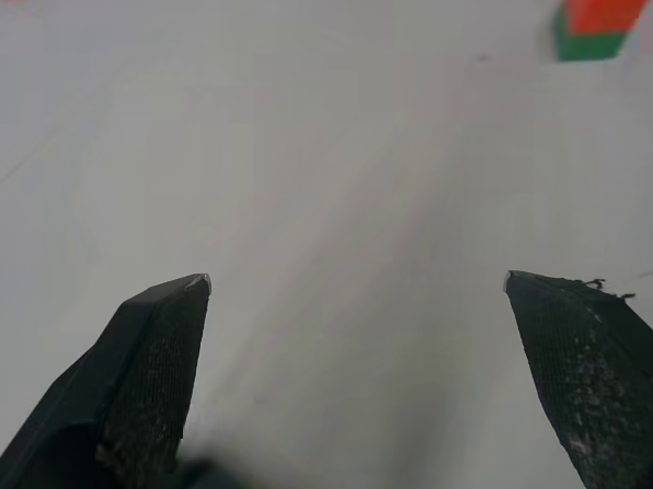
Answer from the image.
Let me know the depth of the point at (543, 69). 26.2 centimeters
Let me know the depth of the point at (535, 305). 9.0 centimeters
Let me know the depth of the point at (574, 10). 24.5 centimeters
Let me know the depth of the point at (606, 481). 6.8 centimeters
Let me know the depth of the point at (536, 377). 9.0 centimeters
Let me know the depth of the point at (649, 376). 6.0 centimeters
